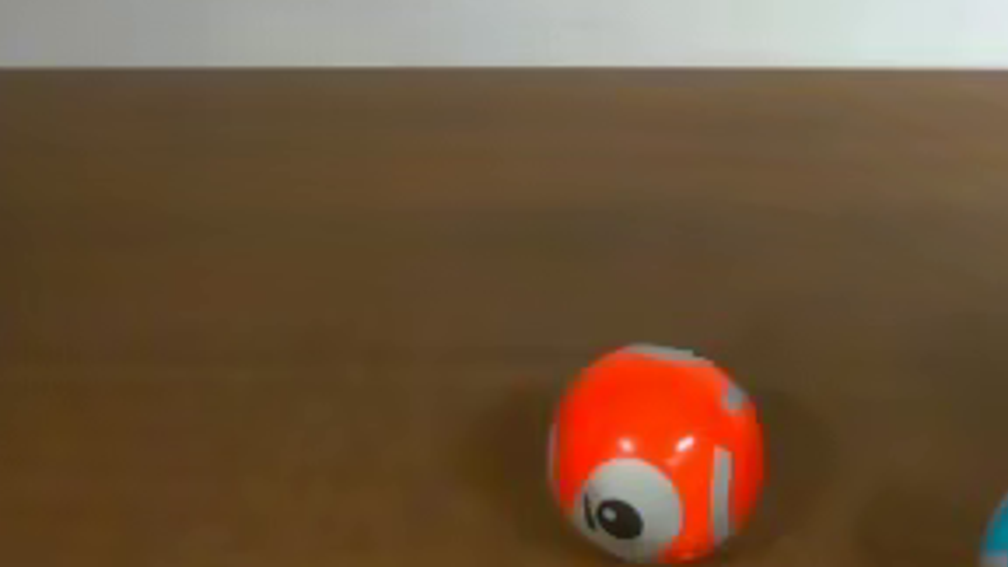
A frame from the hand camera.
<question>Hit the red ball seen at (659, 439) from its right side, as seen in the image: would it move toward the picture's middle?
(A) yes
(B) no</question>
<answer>A</answer>
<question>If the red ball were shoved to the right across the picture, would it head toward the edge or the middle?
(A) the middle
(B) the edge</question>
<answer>B</answer>
